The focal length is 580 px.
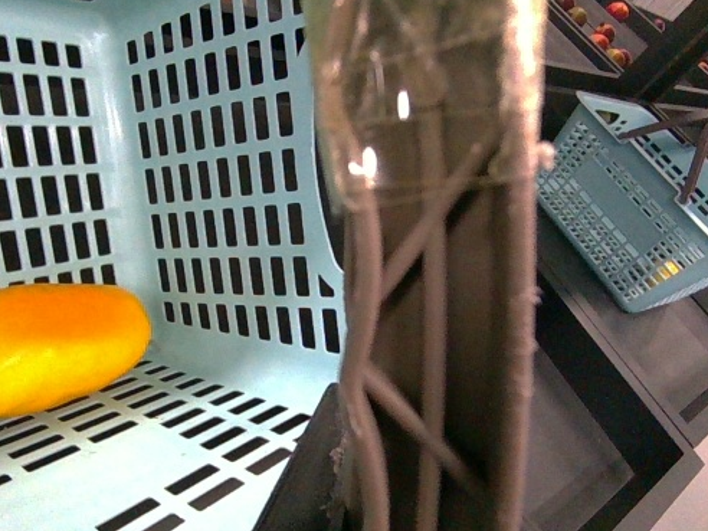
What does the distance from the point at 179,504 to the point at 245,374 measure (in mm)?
97

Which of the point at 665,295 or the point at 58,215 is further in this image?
the point at 665,295

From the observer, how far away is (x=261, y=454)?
24.2 centimetres

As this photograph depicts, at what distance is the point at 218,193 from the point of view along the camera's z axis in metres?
0.30

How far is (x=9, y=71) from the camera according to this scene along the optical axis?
27.5 centimetres

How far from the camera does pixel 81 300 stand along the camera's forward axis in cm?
28.2

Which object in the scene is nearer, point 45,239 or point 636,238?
point 45,239

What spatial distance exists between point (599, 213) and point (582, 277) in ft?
0.34

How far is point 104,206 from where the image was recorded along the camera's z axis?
32.2 centimetres

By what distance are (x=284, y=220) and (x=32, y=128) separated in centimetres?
14.1

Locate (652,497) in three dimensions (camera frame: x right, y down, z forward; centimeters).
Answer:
(32.2, 25.1, 63.2)

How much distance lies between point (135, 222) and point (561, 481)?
53.0 cm

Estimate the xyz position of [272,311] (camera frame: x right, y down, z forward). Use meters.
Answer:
(-0.042, 0.024, 0.295)

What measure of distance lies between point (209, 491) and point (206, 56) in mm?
204

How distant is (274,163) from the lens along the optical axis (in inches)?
10.94

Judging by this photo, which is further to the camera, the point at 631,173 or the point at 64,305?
the point at 631,173

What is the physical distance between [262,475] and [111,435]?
7.6 cm

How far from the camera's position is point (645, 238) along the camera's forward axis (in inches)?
35.21

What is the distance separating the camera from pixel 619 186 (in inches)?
35.79

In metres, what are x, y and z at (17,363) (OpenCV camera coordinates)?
(-0.152, 0.044, 0.246)

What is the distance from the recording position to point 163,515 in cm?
20.6
